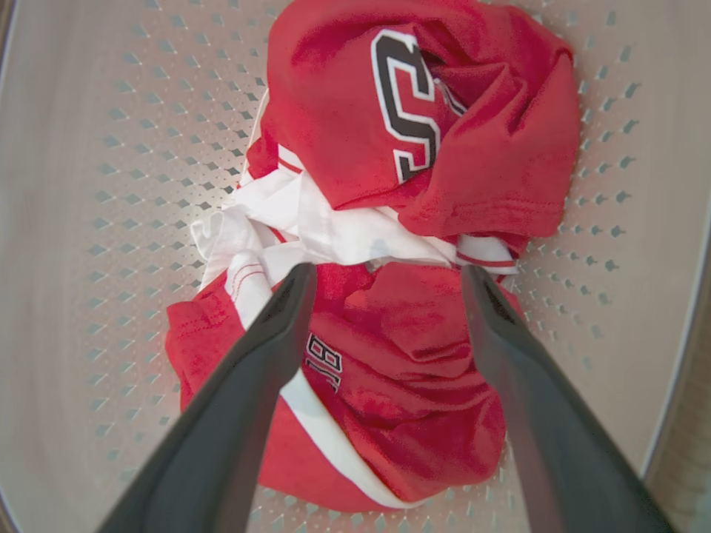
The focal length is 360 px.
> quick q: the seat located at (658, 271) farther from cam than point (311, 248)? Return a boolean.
not found
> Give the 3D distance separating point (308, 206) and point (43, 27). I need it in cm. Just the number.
11.4
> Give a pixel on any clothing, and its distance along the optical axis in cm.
(424, 149), 14.6 cm
